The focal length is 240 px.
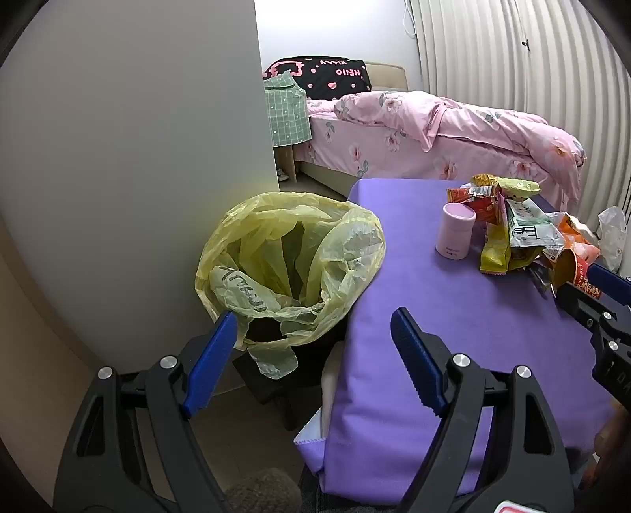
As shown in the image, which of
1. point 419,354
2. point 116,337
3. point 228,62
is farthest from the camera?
point 116,337

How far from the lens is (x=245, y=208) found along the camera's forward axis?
33.1cm

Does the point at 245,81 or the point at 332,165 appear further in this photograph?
the point at 332,165

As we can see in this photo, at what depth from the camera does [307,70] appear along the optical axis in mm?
1696

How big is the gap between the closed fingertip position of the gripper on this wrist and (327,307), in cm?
12.5

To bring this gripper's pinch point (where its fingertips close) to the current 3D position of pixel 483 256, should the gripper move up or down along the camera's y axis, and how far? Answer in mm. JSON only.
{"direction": "up", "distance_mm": 29}

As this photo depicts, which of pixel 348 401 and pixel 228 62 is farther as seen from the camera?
pixel 228 62

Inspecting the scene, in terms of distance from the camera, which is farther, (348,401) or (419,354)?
(348,401)

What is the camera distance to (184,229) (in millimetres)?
340

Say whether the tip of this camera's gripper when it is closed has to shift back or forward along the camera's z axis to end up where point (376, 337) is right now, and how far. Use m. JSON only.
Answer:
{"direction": "forward", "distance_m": 0.081}

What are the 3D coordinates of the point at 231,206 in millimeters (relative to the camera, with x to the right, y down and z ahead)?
(-130, -74, 365)

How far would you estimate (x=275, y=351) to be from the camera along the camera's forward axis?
249 millimetres

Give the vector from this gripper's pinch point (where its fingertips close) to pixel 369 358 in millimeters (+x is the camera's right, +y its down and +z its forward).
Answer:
(50, 58, 65)

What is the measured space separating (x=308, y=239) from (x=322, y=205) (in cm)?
7.0

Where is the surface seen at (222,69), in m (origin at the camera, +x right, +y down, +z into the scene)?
(-0.127, -0.255, 0.248)

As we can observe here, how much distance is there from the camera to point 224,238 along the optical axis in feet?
1.024

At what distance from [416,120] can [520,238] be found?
697mm

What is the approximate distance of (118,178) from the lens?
0.247 m

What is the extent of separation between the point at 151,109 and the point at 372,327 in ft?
1.246

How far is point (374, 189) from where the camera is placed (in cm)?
48.4

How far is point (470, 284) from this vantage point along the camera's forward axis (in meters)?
0.246

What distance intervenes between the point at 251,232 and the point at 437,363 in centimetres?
33.2

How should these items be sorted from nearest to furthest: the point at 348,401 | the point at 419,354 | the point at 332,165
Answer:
1. the point at 419,354
2. the point at 348,401
3. the point at 332,165

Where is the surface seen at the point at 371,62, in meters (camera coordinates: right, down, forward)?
(0.630, -2.065, 1.977)

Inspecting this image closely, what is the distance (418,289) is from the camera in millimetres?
252

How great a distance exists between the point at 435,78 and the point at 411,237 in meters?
2.989

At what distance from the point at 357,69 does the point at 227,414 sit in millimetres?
2717
